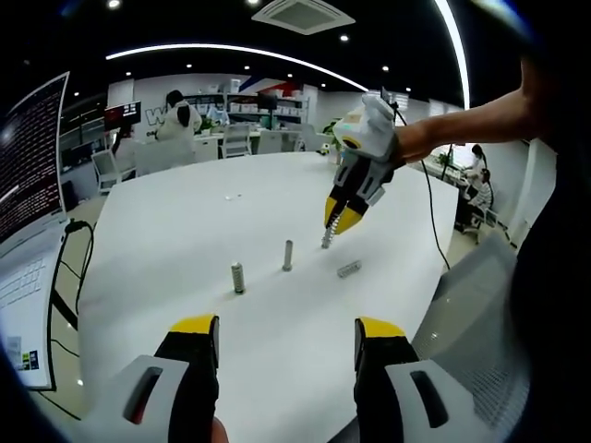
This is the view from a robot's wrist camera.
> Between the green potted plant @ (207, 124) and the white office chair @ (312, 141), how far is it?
2266 millimetres
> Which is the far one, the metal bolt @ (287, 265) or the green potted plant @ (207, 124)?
the green potted plant
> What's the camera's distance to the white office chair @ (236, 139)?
2818 millimetres
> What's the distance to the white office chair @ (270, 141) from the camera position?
1859 millimetres
